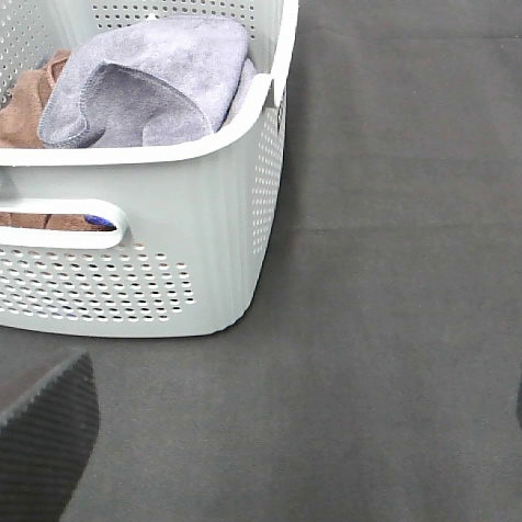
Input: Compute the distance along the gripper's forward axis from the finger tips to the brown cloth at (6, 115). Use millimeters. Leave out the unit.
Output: 363
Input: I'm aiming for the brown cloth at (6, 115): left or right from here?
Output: left
